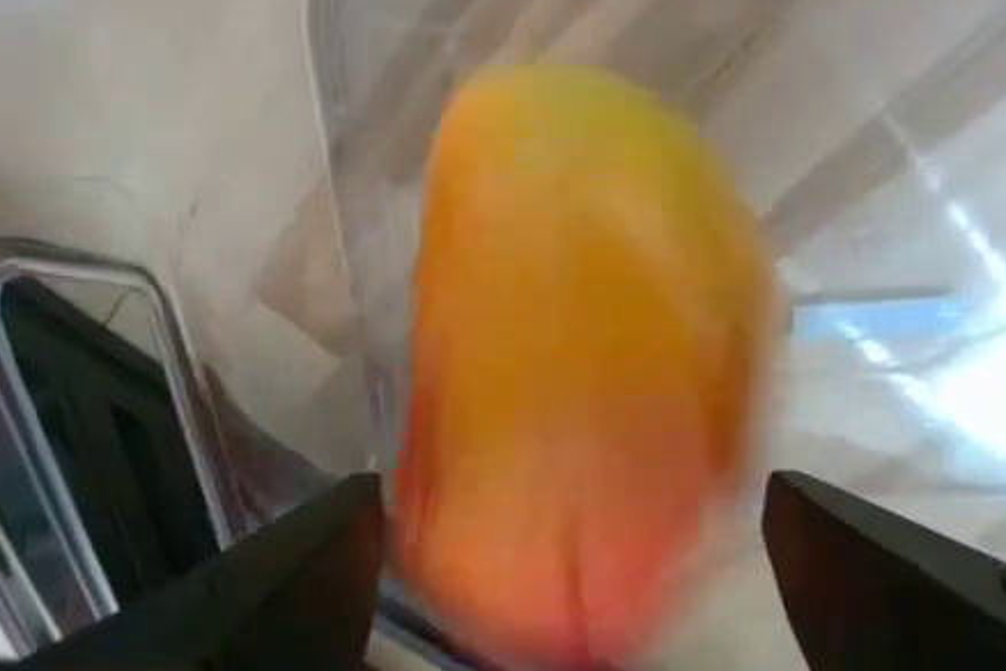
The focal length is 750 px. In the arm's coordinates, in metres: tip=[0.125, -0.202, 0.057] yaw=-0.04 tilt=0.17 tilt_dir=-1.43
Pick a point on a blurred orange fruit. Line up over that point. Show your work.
Blurred orange fruit: pixel (573, 355)
Going straight down, the gripper lands at: (585, 485)
Offset right in the image ≈ -0.002 m
Offset up in the image ≈ 0.020 m
Image right, in the arm's axes = (cos(yaw), sin(yaw)) = (cos(-0.04), sin(-0.04)) = (0.999, -0.040)
Image up, in the arm's axes = (-sin(yaw), cos(yaw)) = (0.040, 0.999)
Move = offset right * image right + offset up * image up = -0.002 * (0.999, -0.040) + 0.020 * (0.040, 0.999) = (-0.001, 0.020) m
New position = tip + move = (0.125, -0.202) + (-0.001, 0.020) = (0.124, -0.182) m
Length of the move = sqrt((-0.001)^2 + 0.020^2) = 0.02002 m
Already lined up (within 0.02 m)? 0.02002 >= 0.02, so no
